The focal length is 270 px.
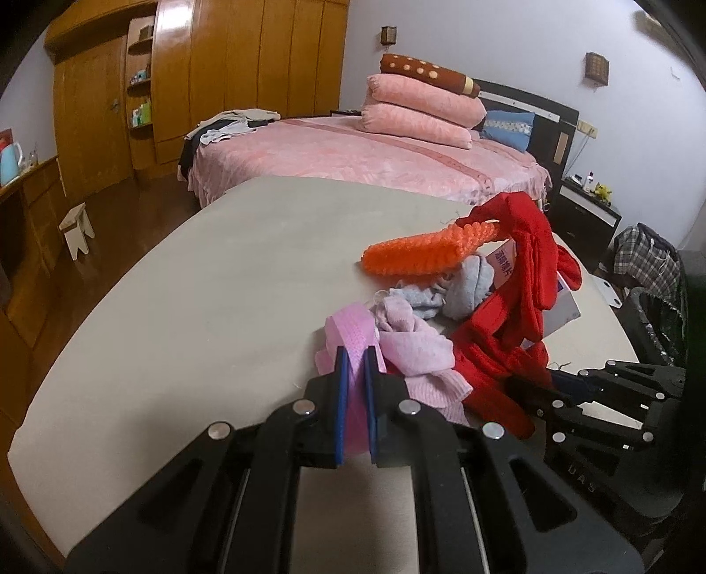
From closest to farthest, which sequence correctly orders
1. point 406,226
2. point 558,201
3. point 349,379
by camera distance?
point 349,379 < point 406,226 < point 558,201

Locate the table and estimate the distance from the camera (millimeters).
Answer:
(221, 274), 225 millimeters

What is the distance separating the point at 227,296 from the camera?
0.204 meters

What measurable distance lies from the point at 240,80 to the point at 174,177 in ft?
4.101

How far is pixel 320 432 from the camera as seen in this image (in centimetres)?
7.3

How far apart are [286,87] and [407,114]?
2.241m

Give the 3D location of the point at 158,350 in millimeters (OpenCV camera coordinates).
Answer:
(-141, 43, 154)

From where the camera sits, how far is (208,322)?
182 mm

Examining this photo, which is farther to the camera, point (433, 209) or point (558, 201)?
point (558, 201)

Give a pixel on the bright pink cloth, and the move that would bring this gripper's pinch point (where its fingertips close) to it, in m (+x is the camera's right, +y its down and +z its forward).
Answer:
(349,336), offset (-0.003, -0.013, 0.000)

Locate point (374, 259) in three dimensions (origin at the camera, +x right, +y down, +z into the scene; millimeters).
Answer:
(16, -25, 218)

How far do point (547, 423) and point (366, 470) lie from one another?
0.102 metres

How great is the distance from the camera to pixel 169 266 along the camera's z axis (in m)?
0.226

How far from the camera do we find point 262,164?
666 mm

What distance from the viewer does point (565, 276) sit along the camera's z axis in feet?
0.506

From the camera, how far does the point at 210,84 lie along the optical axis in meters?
1.864

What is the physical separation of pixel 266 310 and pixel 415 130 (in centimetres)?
132.3

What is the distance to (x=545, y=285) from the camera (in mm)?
145

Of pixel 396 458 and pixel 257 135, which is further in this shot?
pixel 257 135
